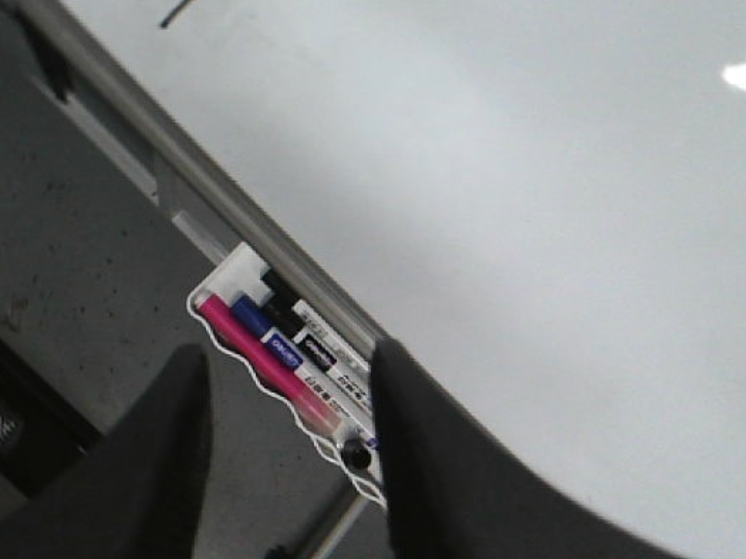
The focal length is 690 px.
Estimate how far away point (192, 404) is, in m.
0.090
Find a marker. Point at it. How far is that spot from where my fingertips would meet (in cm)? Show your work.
Where the fingertips would meet: at (301, 391), depth ≈ 11.7 cm
Marker: at (311, 408), depth ≈ 48.0 cm
Forward = object depth − fingertip depth = 48.0 − 11.7 = 36.3 cm
Right of the fingertips ≈ 1.0 cm
Down from the fingertips ≈ 11.0 cm
Total distance = √(forward² + right² + down²) = √(36.3² + 1.0² + 11.0²) = 37.9 cm
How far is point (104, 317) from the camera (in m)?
1.106
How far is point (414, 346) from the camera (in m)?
0.335
